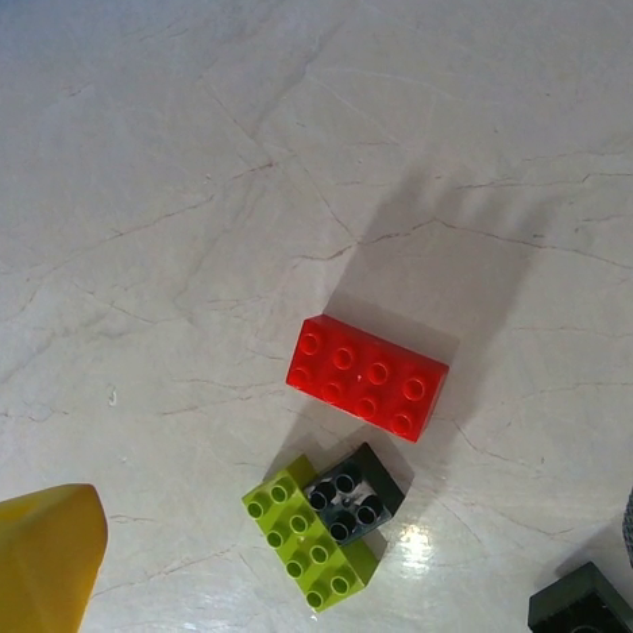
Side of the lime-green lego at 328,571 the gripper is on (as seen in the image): right
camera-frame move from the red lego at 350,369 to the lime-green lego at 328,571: 0.010 meters left, 0.093 meters down and 0.015 meters forward
